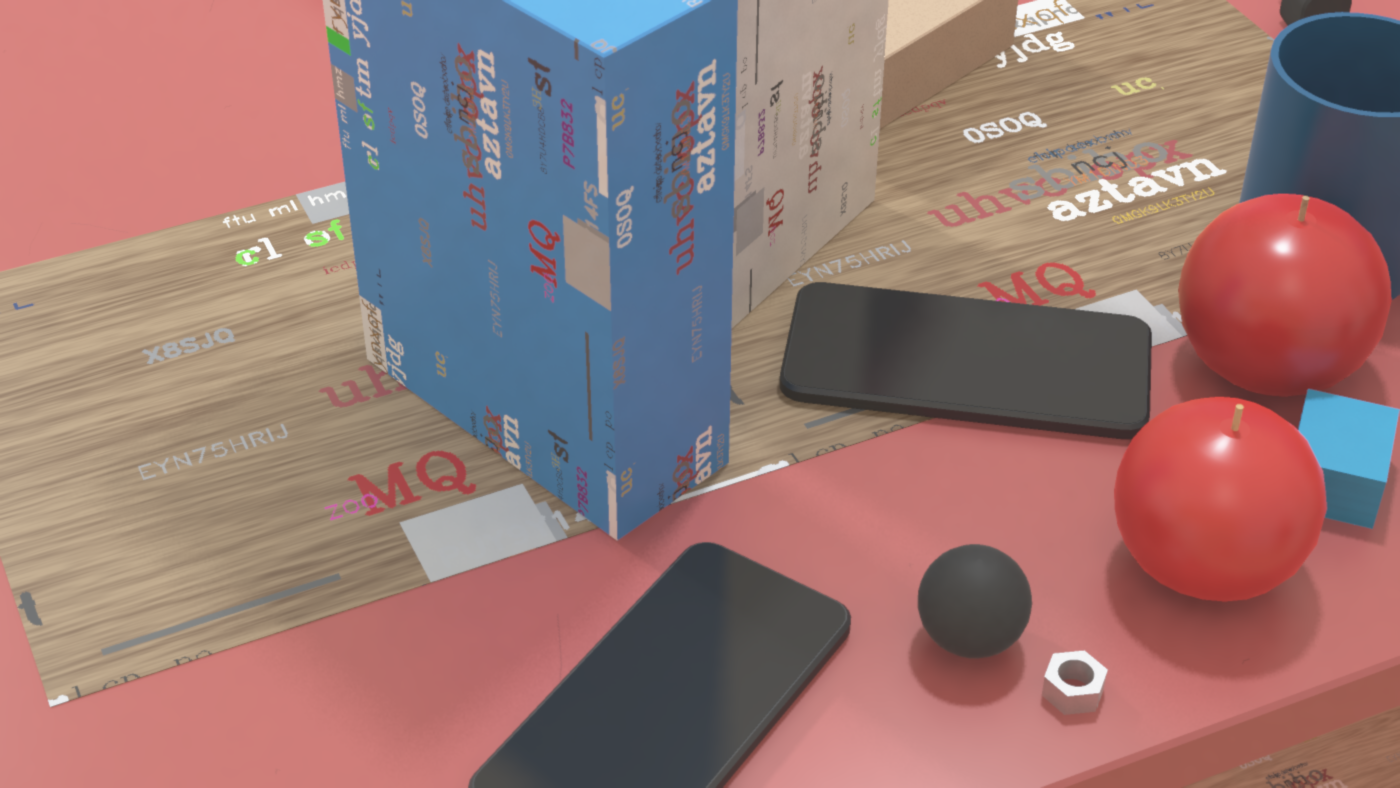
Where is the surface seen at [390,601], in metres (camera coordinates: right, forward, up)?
(-0.112, 0.801, -0.075)

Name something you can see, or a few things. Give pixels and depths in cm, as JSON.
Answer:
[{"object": "phone", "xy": [969, 360], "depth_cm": 88.9}, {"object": "block", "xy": [1350, 452], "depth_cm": 82.7}]

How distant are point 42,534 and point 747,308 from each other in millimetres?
294

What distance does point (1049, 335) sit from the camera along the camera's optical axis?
2.955ft

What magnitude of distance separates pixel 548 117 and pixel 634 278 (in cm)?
6.5

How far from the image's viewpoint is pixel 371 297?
34.26 inches

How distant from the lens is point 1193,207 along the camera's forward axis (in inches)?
38.58

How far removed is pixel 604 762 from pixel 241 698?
13.1 centimetres

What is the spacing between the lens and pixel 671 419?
80.9cm

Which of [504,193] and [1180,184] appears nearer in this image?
[504,193]

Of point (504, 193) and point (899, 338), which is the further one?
point (899, 338)

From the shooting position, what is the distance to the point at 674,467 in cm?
82.7

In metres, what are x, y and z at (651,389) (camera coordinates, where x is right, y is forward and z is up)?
(-0.017, 0.790, 0.002)

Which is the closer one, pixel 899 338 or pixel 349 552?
pixel 349 552

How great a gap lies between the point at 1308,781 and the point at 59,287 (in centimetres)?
97.2

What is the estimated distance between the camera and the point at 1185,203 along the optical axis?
0.982 meters

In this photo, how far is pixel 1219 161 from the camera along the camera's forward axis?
1006 millimetres

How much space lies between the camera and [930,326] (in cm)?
90.5
